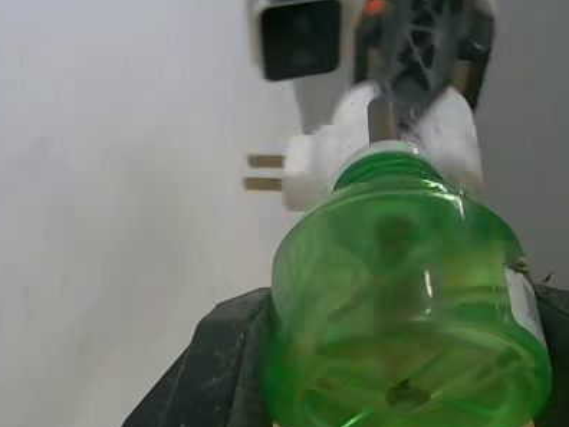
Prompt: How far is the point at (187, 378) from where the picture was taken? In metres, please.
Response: Looks like 0.071 metres.

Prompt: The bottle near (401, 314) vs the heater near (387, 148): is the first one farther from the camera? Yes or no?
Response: no

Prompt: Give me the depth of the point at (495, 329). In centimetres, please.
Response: I'd say 6.9 centimetres.

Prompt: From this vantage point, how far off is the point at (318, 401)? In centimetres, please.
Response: Around 8.0 centimetres.

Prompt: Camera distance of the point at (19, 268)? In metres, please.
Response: It's about 0.300 metres away.

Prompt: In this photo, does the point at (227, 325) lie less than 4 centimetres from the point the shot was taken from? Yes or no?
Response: no

